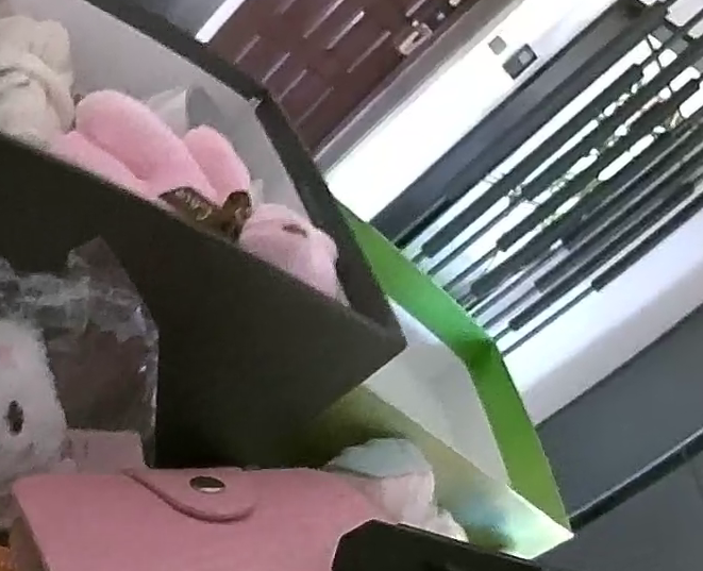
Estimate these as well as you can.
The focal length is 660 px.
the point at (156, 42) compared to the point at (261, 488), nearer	the point at (261, 488)
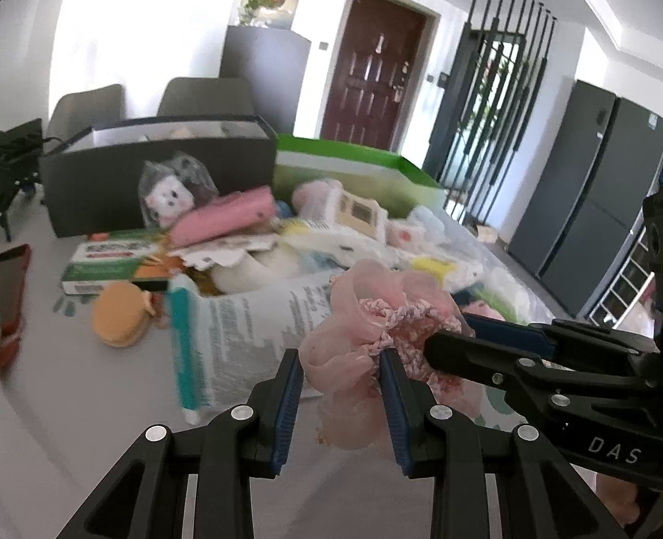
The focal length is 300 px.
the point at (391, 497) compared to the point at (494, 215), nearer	the point at (391, 497)
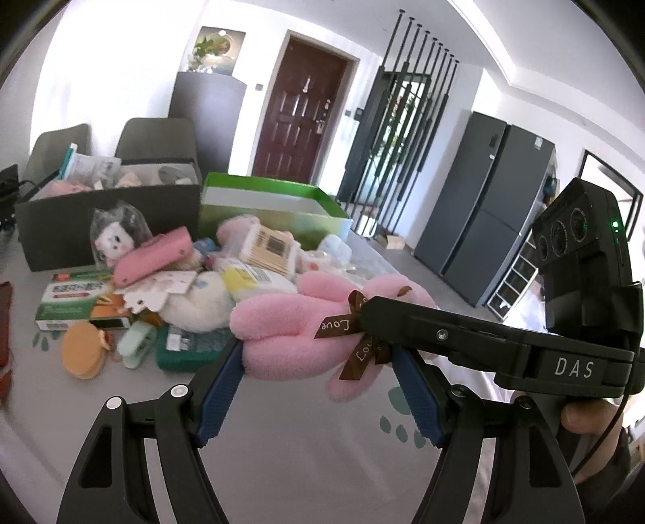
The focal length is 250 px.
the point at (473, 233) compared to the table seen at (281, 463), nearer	the table seen at (281, 463)
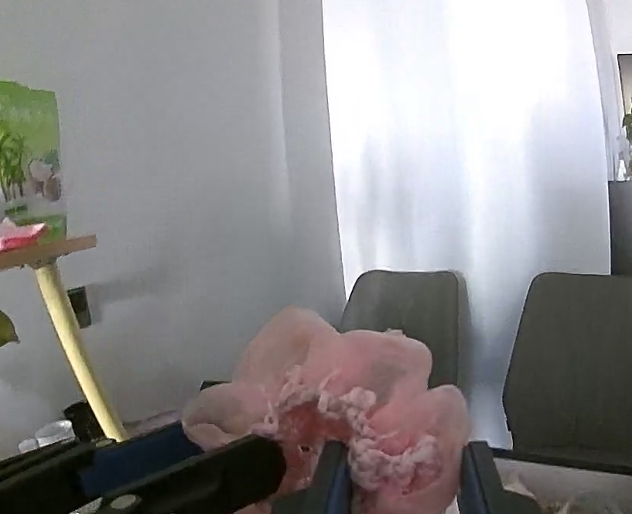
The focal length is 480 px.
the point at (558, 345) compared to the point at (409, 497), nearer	the point at (409, 497)
